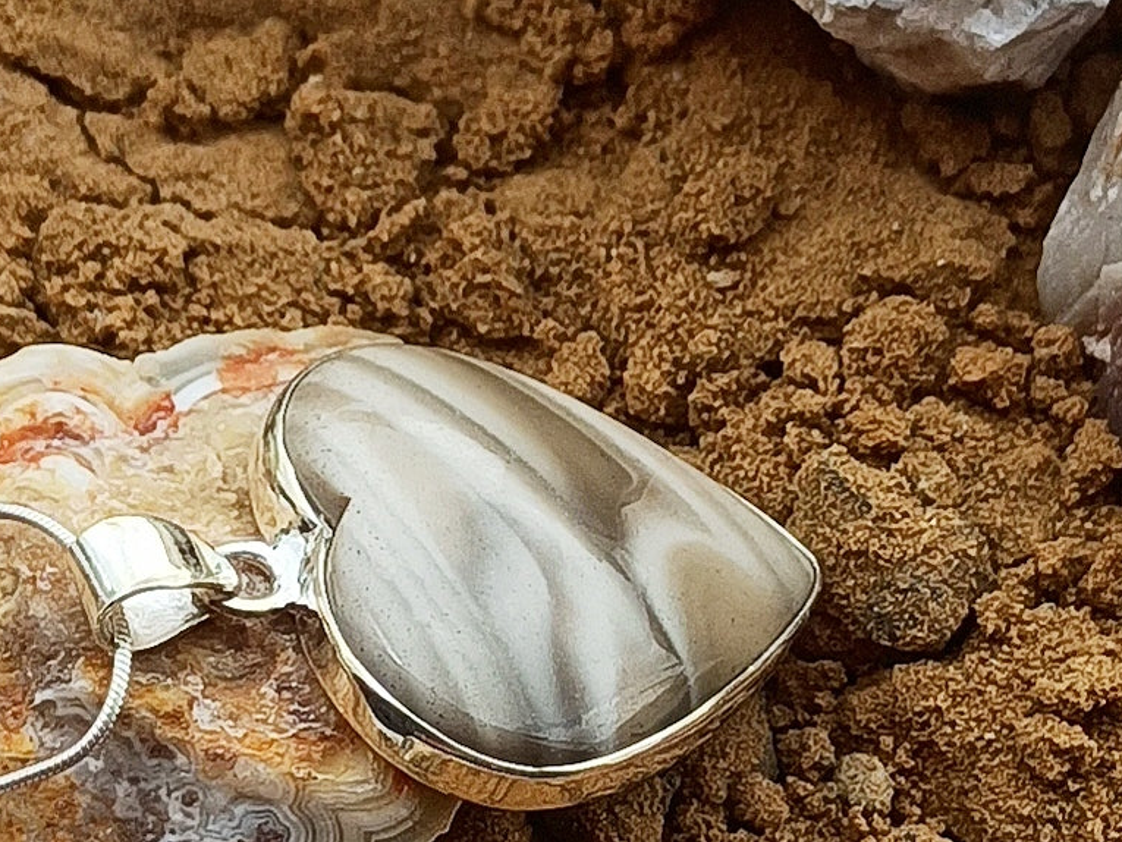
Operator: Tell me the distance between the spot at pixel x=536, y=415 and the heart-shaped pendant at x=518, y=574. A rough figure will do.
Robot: I get 1 cm.
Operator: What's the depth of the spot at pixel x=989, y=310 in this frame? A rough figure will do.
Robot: Estimated at 19 cm.
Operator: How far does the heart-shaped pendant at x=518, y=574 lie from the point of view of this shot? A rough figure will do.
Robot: 17 cm.
